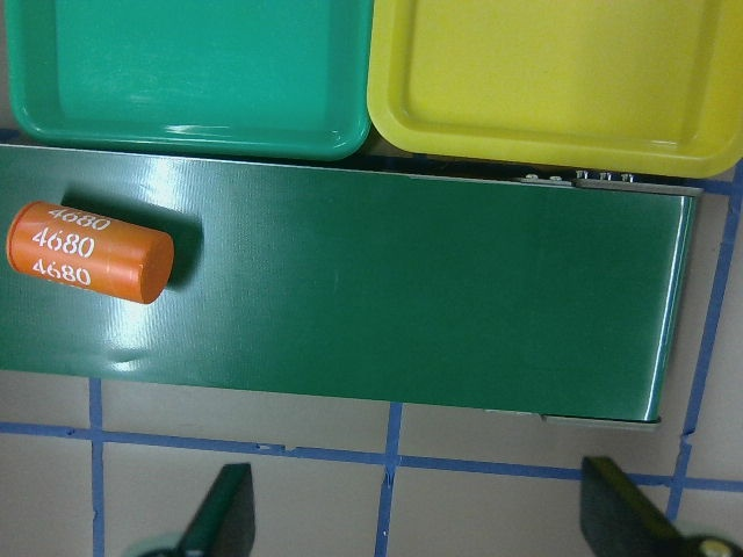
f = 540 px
Prompt: If something struck the yellow tray at pixel x=628, y=86 on its left as seen in the photo, would the yellow tray at pixel x=628, y=86 move toward the edge or the middle of the frame?
Response: the edge

Prompt: A gripper heading camera-left to come level with the orange cylinder at pixel x=60, y=244 halts here. Which error is this, stopped short or overshot?
Response: stopped short

